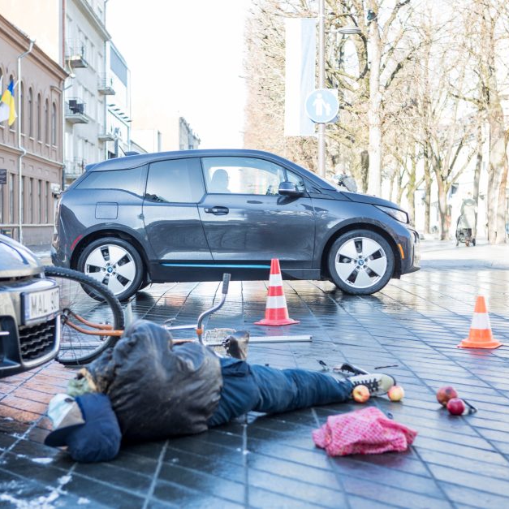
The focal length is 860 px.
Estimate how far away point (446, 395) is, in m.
4.60
